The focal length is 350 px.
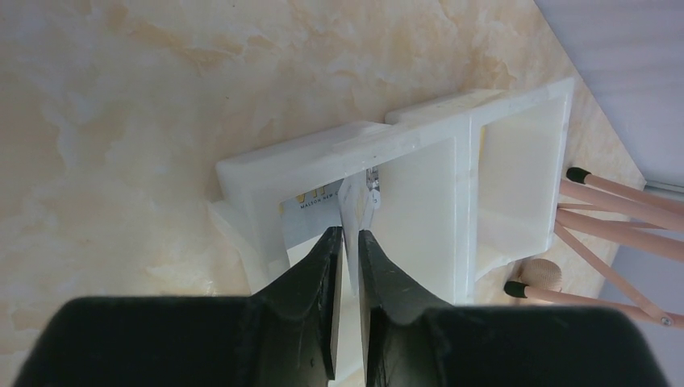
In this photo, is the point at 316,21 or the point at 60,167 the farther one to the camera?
the point at 316,21

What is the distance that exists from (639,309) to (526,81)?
25.4 cm

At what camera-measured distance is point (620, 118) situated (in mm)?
506

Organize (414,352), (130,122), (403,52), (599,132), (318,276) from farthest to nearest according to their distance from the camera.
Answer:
(599,132), (403,52), (130,122), (318,276), (414,352)

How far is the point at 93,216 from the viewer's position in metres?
0.161

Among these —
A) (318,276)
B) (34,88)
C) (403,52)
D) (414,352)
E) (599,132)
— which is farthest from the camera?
(599,132)

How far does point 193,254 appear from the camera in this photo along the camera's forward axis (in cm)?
19.4

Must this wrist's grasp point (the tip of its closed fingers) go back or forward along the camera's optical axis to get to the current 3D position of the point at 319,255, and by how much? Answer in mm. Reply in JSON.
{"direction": "back", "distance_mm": 39}

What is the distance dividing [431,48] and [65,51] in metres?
0.219

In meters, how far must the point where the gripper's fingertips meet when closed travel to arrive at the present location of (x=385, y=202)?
0.097

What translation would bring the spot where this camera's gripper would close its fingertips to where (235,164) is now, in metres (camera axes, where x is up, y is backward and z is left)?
(0.034, -0.028, 0.057)

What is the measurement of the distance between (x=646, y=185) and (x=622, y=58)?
1.773 feet

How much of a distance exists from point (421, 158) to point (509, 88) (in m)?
0.194

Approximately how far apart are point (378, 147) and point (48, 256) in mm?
156

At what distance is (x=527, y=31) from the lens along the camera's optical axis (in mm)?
327

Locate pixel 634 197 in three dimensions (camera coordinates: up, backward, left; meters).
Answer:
(-0.004, -0.375, -0.312)

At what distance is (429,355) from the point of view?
37 mm

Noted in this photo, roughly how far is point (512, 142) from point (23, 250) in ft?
1.014

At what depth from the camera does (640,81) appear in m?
0.406

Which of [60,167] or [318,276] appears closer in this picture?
[318,276]

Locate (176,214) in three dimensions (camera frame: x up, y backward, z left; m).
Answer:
(-0.011, -0.183, 0.090)

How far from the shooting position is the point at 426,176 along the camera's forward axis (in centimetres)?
20.2

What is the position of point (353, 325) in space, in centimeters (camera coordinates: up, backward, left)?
(-9.8, -25.8, -0.4)

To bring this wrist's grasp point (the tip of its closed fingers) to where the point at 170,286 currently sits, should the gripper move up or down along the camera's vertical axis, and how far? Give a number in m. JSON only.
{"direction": "down", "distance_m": 0.032}

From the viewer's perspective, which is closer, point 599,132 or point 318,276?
point 318,276

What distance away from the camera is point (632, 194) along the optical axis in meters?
0.382

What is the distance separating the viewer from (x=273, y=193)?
126 mm
